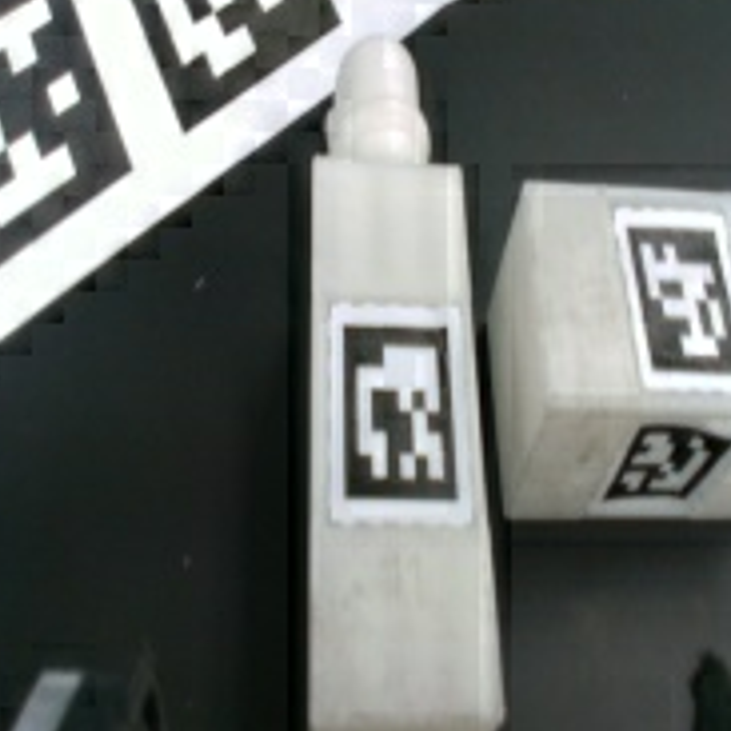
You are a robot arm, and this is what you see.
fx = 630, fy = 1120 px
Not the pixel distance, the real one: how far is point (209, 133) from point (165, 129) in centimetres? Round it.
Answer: 1 cm.
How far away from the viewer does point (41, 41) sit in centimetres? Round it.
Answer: 16 cm.
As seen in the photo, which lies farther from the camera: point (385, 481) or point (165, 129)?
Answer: Point (165, 129).
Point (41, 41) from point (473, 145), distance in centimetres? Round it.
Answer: 11 cm.
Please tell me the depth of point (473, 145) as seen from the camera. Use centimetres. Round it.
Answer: 17 cm.
